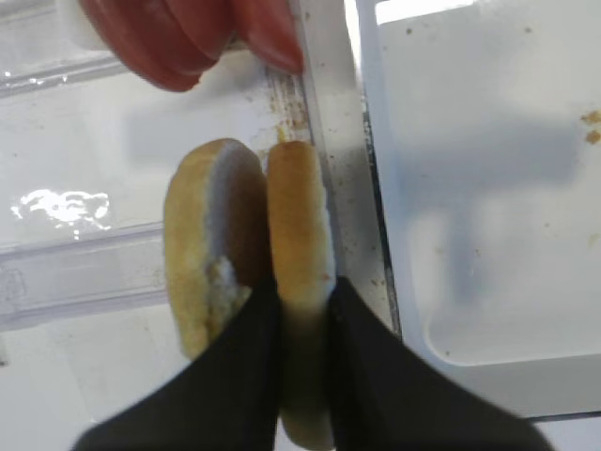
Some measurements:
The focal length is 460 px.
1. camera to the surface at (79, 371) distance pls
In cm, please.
Its depth is about 22.2cm.
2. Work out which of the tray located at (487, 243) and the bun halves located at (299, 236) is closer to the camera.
The bun halves.
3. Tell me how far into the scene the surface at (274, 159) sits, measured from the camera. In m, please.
I'd say 0.116m.
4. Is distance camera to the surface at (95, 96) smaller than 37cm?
yep
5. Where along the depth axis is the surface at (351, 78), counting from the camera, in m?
I'd estimate 0.180m.
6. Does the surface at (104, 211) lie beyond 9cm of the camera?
yep
